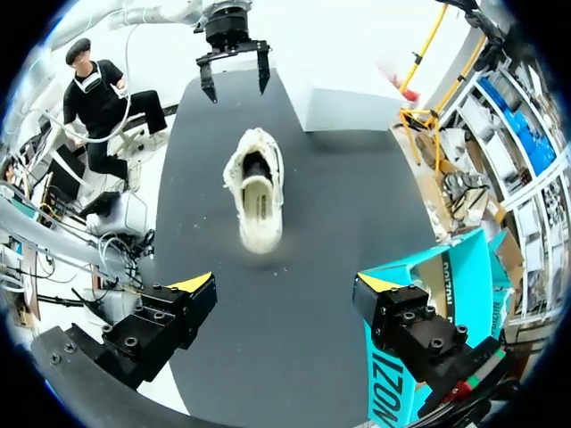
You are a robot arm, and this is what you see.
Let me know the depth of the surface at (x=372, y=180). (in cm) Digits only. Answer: 43.2
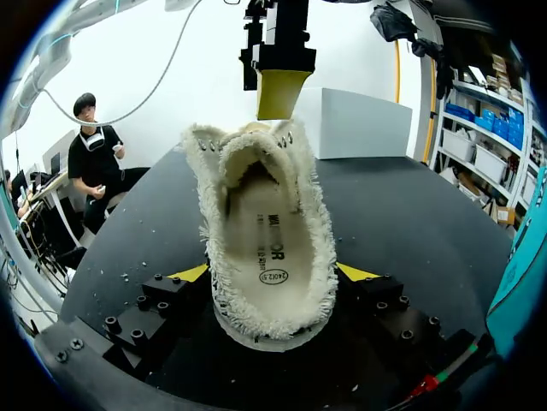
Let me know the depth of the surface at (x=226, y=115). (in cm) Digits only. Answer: 133.4
